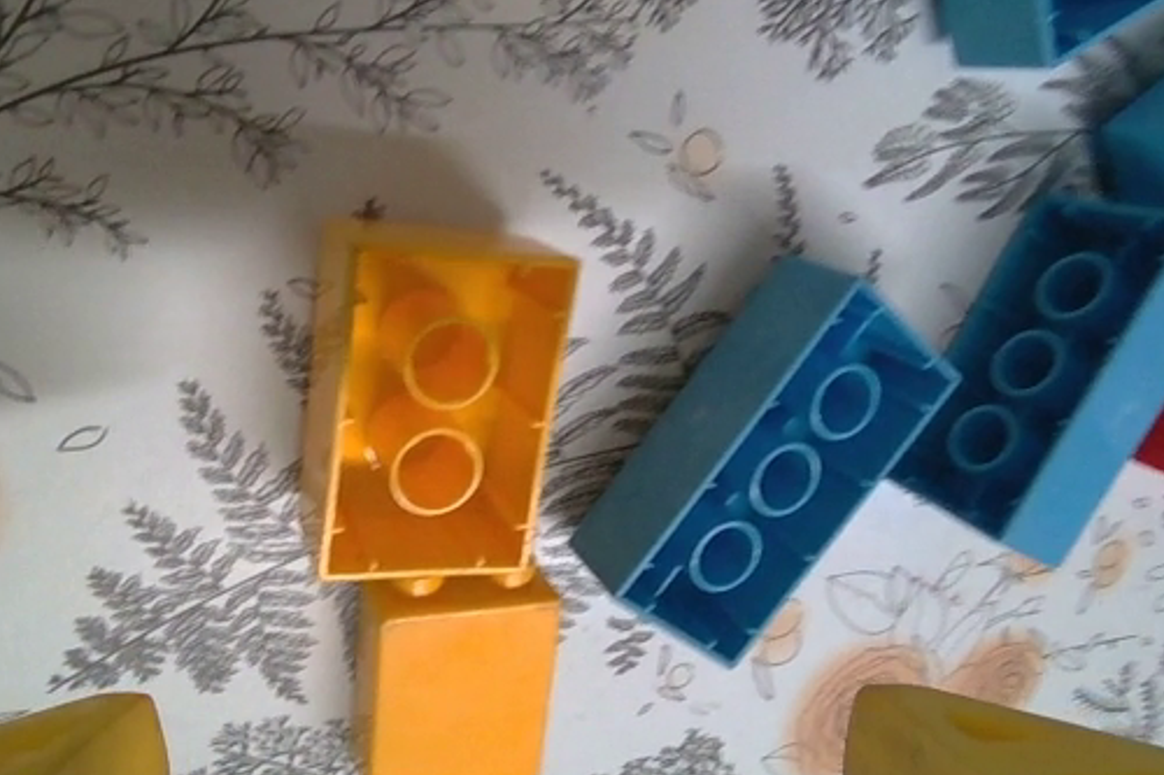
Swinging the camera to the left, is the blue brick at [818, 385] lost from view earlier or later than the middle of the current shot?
earlier

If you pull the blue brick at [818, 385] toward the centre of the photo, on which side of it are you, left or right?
left

